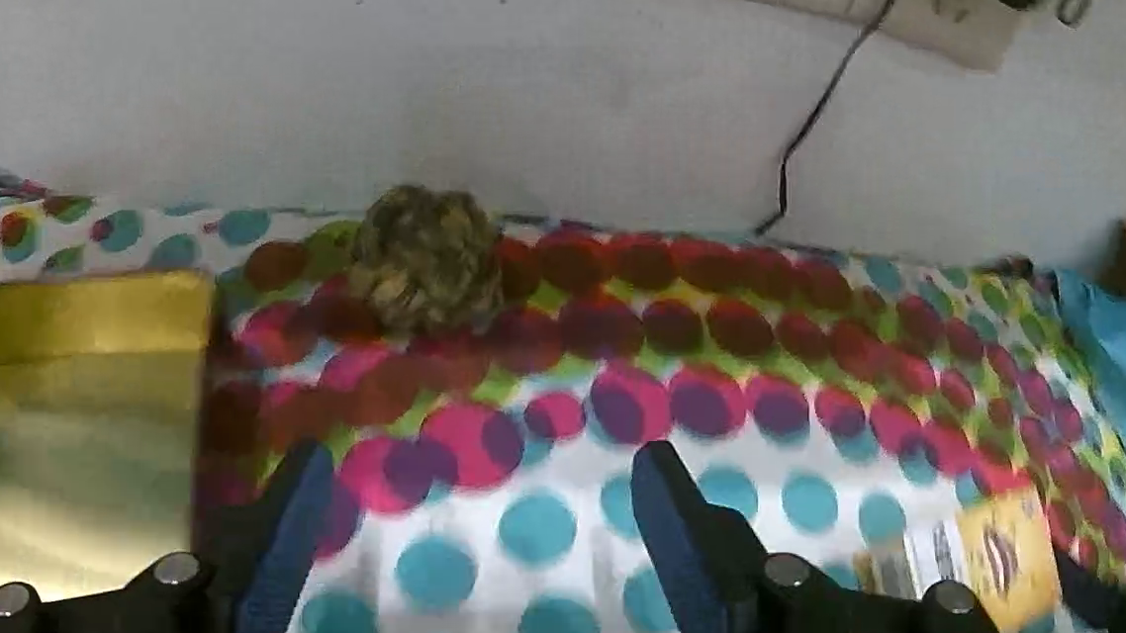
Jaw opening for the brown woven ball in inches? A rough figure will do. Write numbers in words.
two inches
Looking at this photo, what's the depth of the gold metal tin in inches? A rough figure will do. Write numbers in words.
seven inches
